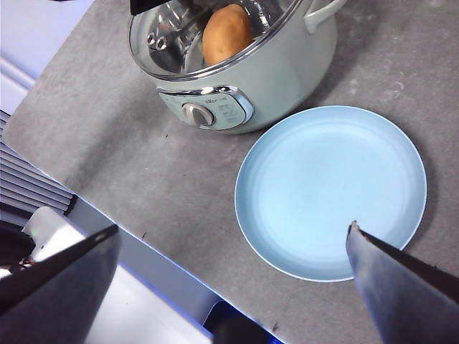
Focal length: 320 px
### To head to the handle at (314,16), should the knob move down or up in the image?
up

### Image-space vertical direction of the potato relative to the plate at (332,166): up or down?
up

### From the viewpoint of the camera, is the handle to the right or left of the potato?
right

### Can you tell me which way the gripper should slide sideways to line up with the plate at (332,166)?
right

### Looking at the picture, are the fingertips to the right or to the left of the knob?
right

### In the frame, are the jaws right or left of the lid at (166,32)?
right

